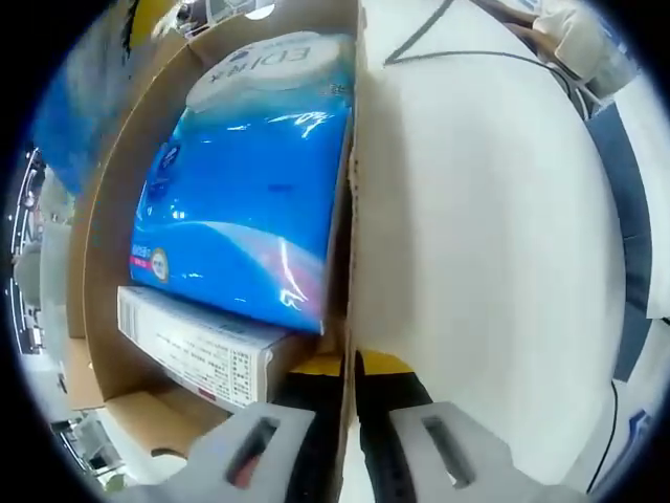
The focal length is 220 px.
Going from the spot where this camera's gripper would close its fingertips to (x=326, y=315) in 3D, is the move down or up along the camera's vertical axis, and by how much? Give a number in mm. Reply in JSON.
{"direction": "up", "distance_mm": 29}

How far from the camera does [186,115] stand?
9.5cm

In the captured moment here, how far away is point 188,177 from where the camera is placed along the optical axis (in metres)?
0.083

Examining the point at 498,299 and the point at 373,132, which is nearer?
the point at 498,299

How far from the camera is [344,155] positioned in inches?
3.43

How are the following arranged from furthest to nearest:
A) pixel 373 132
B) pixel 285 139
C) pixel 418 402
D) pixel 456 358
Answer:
pixel 373 132 → pixel 456 358 → pixel 285 139 → pixel 418 402

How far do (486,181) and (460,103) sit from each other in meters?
0.078

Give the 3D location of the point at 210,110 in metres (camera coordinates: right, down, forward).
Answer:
(-0.080, -0.085, 0.092)

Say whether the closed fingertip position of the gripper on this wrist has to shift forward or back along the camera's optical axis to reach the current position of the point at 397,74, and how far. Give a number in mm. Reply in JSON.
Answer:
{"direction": "forward", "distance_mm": 23}

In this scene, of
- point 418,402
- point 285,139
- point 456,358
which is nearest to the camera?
point 418,402

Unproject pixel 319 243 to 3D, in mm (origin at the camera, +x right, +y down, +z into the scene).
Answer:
(-9, -4, 76)

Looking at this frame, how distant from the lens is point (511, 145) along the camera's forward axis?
12.4cm

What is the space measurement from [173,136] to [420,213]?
166 mm

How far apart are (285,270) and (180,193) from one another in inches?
2.71

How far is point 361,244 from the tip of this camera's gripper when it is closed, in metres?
0.058

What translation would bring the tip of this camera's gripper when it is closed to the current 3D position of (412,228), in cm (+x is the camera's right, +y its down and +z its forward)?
(4.2, -6.6, 0.3)

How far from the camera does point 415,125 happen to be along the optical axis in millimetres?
137

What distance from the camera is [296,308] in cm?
7.5

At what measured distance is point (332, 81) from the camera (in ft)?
0.302

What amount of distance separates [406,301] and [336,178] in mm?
79

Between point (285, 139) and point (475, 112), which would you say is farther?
point (475, 112)

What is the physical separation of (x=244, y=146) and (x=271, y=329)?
81 millimetres

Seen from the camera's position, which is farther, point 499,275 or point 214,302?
point 499,275

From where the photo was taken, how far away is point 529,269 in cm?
11.2

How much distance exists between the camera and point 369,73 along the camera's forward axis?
151mm

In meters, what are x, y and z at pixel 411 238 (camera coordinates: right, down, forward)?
(0.039, -0.009, 0.126)

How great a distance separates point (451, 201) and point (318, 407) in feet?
0.429
